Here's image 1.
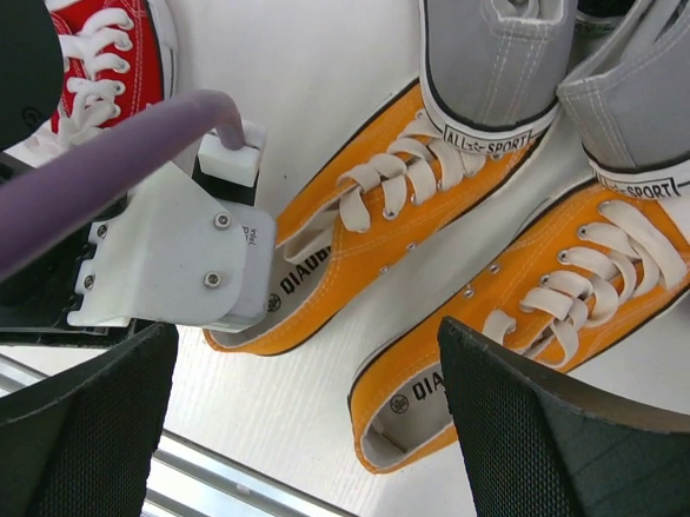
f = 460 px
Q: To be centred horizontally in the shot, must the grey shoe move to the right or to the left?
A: left
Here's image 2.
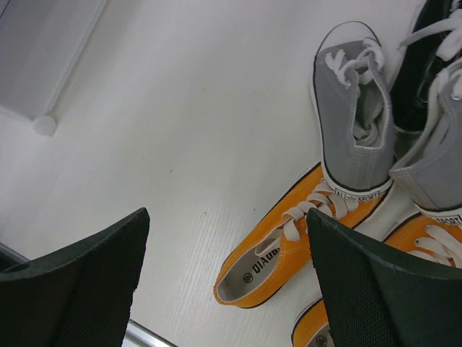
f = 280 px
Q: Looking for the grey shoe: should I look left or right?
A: right
